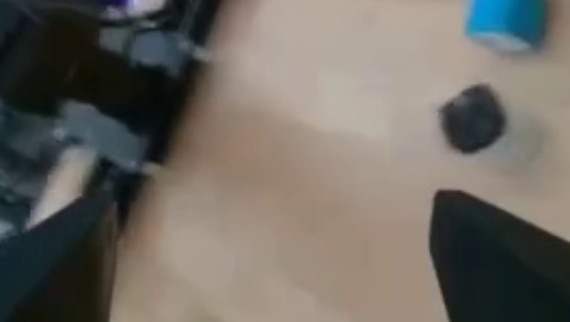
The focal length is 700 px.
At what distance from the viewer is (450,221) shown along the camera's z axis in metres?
0.103

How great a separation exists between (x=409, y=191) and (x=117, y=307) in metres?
0.298

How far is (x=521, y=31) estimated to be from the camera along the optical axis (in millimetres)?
353

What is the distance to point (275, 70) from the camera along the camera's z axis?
1.713ft

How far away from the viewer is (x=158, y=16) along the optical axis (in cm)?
63.4

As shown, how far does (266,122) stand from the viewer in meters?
0.510

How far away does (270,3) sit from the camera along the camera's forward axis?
558mm

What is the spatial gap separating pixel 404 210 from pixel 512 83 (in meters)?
0.087

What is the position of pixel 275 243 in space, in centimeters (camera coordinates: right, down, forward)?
(-0.8, 5.2, 46.0)

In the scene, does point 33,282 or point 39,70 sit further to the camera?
point 39,70

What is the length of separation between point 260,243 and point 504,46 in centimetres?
20.1

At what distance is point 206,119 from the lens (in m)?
0.572

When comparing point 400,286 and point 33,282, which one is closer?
point 33,282

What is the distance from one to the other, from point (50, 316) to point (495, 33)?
0.316 meters

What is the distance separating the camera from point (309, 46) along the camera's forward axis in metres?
0.502

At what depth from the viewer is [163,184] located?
1.931 feet

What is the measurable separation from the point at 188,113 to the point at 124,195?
0.094 meters

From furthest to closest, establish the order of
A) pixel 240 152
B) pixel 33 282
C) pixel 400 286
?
pixel 240 152, pixel 400 286, pixel 33 282

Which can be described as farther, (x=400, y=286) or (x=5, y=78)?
(x=5, y=78)

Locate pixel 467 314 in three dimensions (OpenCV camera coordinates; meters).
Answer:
(0.024, 0.020, 0.099)

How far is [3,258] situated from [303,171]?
0.385 meters

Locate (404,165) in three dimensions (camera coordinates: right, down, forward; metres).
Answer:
(0.065, 0.001, 0.400)

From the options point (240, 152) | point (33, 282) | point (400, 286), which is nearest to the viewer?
point (33, 282)
